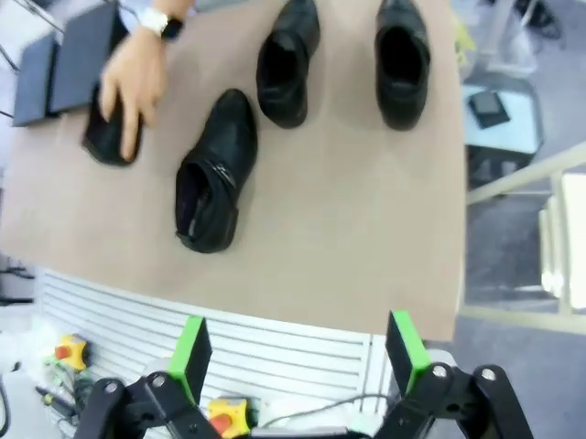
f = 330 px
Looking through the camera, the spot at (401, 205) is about forty-six centimetres away.
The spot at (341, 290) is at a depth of forty-seven centimetres.
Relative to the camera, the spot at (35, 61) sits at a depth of sixty-three centimetres.
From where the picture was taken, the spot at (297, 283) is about forty-eight centimetres away.
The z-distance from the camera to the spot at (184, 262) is fifty-four centimetres.
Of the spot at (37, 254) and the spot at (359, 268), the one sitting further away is the spot at (37, 254).
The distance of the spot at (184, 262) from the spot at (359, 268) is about twenty-nine centimetres.
